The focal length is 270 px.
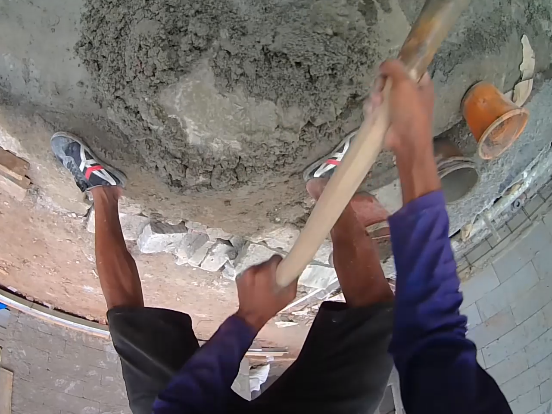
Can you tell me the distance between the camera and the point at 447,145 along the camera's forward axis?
2.999 ft

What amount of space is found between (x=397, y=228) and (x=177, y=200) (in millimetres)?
703

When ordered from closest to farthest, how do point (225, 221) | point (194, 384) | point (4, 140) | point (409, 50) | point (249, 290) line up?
point (409, 50)
point (194, 384)
point (249, 290)
point (4, 140)
point (225, 221)

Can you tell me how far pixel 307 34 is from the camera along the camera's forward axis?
0.442 meters

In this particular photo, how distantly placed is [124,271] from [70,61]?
23.52 inches

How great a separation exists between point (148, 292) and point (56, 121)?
161.5 cm

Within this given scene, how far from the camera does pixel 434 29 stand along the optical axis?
0.228 meters

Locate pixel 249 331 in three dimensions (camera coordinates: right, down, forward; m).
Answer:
(-0.038, 0.197, 0.385)

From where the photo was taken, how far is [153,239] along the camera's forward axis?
1.161 meters

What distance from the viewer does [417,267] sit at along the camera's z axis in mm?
276

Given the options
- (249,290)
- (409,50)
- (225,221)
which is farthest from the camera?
(225,221)

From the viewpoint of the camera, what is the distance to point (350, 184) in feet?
1.075

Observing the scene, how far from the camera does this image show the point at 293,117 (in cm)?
61.1

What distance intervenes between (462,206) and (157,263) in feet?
5.445

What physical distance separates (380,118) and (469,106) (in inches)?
24.56

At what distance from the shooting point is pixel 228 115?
1.999 feet

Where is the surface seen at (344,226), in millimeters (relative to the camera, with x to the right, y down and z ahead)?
(159, 45, 603)

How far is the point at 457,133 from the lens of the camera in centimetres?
91.3

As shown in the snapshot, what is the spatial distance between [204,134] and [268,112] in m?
0.172

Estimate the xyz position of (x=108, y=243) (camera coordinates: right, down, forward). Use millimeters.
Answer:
(-390, 89, 529)

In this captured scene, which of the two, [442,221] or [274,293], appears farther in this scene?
[274,293]

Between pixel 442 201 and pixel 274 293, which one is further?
pixel 274 293

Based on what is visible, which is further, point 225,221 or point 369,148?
point 225,221
